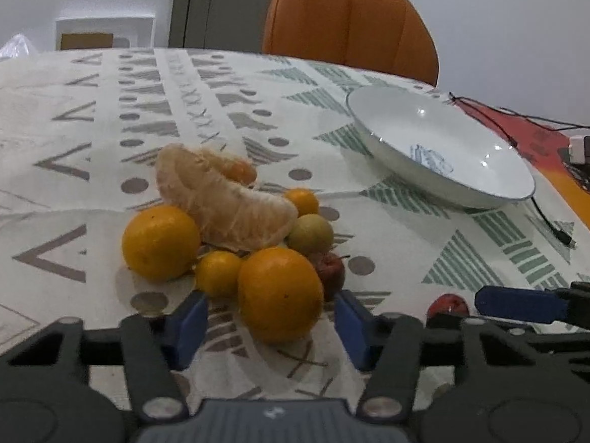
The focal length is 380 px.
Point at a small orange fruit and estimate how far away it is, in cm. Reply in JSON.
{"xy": [161, 242], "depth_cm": 17.0}
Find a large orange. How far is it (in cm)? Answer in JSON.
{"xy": [278, 283], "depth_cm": 15.6}
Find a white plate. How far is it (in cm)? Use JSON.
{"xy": [429, 142], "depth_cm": 38.7}
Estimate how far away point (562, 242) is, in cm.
30.0
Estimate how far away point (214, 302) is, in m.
0.177
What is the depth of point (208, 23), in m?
1.545
